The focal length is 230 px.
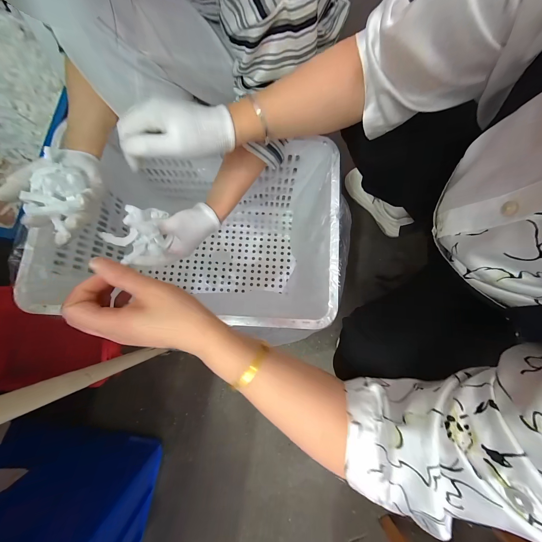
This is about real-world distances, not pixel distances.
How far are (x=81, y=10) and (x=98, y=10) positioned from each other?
19 millimetres

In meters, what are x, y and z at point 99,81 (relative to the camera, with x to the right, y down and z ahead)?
(-0.251, -0.276, 0.332)

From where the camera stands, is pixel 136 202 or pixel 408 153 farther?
pixel 136 202

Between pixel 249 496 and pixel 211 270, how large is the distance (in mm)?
626

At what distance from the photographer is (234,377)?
0.747ft

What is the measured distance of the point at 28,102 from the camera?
66.3 cm

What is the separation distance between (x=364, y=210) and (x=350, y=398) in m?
0.656

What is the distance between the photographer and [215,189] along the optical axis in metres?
0.378

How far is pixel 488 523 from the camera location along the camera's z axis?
0.491 feet

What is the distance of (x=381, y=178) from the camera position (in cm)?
57.9

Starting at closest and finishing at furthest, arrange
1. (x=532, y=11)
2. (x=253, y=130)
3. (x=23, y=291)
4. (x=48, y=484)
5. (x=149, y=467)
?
(x=532, y=11) → (x=253, y=130) → (x=23, y=291) → (x=48, y=484) → (x=149, y=467)

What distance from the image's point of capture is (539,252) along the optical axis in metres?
0.165

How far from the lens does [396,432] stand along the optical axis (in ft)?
0.620

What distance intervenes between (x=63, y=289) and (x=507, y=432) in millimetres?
613

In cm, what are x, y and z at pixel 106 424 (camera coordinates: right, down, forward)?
(-44.1, 41.2, 61.1)

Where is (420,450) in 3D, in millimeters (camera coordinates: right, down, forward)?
(115, 138, 175)

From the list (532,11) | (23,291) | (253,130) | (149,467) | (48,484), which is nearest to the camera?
(532,11)

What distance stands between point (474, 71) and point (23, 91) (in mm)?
1046

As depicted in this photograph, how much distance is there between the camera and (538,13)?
151mm

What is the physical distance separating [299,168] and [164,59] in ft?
0.987

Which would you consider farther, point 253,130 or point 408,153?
point 408,153

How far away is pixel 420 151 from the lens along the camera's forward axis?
515mm

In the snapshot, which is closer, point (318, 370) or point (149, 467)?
point (318, 370)
